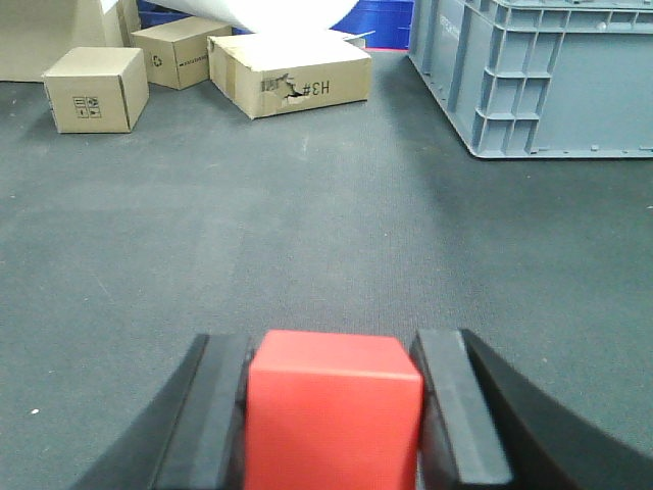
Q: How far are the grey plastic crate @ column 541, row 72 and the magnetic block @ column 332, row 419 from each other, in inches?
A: Approximately 28.4 inches.
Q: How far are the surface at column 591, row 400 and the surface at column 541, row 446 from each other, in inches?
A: Approximately 16.5 inches.
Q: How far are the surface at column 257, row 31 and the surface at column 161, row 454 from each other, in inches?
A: Approximately 42.6 inches.
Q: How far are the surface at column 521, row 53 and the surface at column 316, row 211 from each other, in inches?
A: Approximately 13.9 inches.
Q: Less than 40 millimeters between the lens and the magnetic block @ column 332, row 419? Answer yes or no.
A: no
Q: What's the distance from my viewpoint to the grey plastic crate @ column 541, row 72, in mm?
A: Roughly 701 millimeters.
